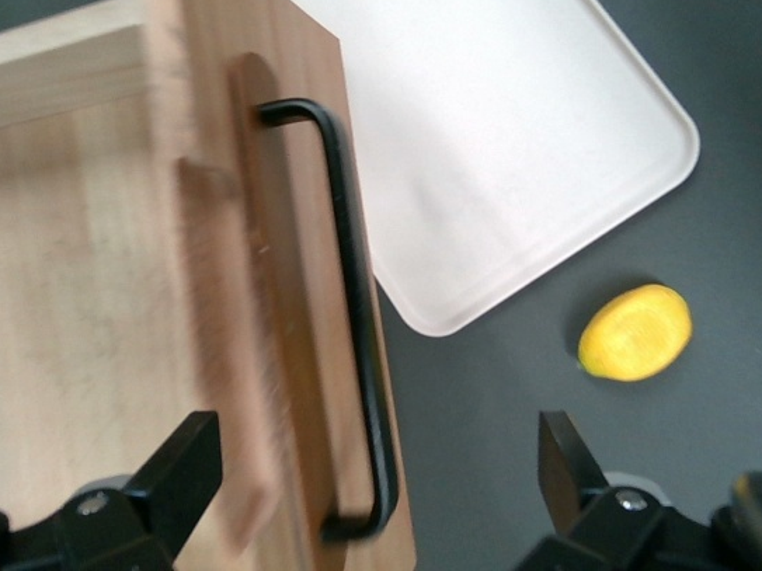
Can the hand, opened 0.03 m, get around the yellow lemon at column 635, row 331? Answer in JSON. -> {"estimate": false}
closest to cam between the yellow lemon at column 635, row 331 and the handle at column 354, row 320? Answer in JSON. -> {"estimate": "handle"}
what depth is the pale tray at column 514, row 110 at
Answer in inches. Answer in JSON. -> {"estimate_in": 17.2}
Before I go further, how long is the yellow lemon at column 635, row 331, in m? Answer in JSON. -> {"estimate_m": 0.083}
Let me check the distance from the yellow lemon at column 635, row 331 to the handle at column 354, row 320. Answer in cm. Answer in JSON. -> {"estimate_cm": 26.0}
